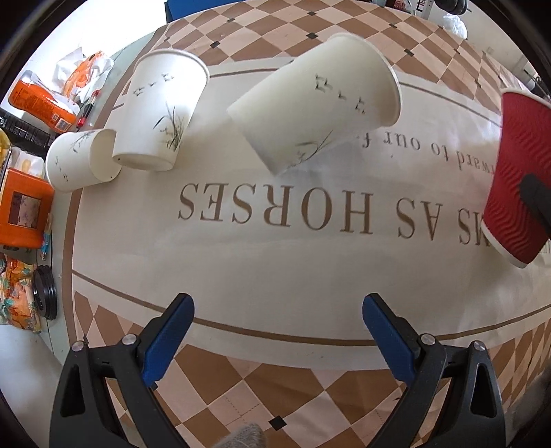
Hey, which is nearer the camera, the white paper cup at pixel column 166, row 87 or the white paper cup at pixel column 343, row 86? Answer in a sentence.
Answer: Comparing the white paper cup at pixel column 166, row 87 with the white paper cup at pixel column 343, row 86, the nearer to the camera is the white paper cup at pixel column 343, row 86.
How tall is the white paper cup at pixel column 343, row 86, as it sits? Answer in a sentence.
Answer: As it sits, the white paper cup at pixel column 343, row 86 is 2.7 inches tall.
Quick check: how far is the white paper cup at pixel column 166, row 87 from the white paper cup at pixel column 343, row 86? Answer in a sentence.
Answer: The distance of the white paper cup at pixel column 166, row 87 from the white paper cup at pixel column 343, row 86 is about 4.8 inches.
